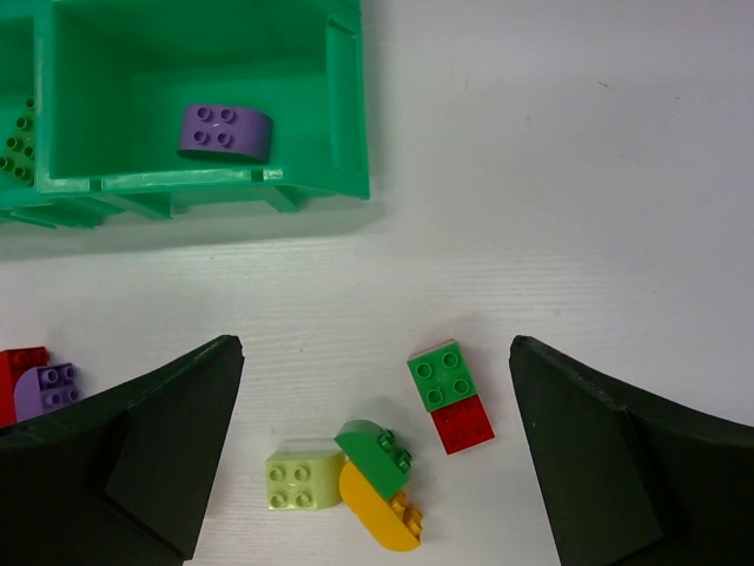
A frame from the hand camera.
**Before the grasp: does the green brick at <441, 374> fit within a 2 inches grip aperture? Write 1 for yes and 0 for no.**
1

**How far would I have to move to get from the purple lego at <216, 130> to the green brick at <441, 374> in a straight line? Answer in inches. Leave out the unit.**
8.3

**How long is the purple lego at <216, 130> please? Answer in inches. Leave out the unit.**
2.2

**To grasp the purple lego at <216, 130>, what opening width is needed? Answer in inches. Leave out the unit.**
1.3

